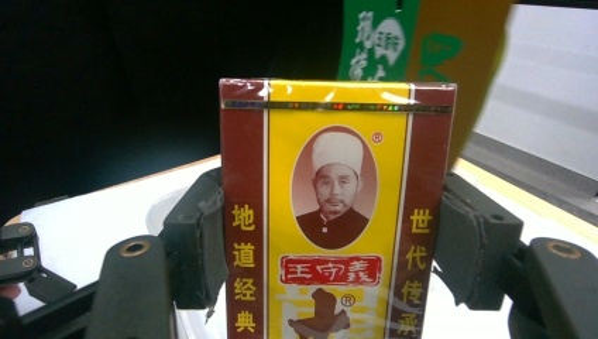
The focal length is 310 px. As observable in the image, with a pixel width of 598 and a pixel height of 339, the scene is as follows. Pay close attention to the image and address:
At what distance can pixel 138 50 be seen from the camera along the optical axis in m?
1.027

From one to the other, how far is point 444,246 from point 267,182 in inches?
1.80

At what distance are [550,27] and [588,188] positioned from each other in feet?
2.334

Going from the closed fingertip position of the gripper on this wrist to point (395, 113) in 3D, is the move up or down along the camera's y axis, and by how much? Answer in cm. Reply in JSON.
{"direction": "up", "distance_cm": 2.1}

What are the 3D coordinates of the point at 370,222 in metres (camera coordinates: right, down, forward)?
(0.018, 0.013, 0.075)

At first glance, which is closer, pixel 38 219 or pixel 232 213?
pixel 232 213

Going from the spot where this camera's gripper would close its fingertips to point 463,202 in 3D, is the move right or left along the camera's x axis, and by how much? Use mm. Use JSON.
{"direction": "right", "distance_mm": 30}

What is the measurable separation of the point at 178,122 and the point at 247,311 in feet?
4.147

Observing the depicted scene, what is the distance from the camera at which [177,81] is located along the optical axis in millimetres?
1145

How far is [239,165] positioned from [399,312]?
0.185ft

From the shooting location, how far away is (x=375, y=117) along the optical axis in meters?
0.069

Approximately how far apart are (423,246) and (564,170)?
5.797ft

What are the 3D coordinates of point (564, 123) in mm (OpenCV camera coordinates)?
(1173, -205, 1334)

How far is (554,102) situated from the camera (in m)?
1.337

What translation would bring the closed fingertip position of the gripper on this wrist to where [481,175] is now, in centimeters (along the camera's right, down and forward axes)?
(25.0, 0.0, 31.7)

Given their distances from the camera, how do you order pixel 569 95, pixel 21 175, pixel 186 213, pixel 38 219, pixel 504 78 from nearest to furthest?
pixel 186 213, pixel 38 219, pixel 21 175, pixel 569 95, pixel 504 78

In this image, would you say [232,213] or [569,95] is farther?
[569,95]

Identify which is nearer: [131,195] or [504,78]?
[131,195]

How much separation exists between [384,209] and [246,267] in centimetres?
3.7

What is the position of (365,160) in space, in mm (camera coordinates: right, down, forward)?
(16, -2, 71)

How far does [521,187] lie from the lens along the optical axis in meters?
1.408

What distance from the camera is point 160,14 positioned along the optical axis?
1.006 m

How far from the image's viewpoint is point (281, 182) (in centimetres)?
7.3

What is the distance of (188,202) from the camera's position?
0.234ft

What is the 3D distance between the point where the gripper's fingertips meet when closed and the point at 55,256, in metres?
0.331

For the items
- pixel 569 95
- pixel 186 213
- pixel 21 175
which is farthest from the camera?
pixel 569 95

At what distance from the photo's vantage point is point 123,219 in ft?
1.147
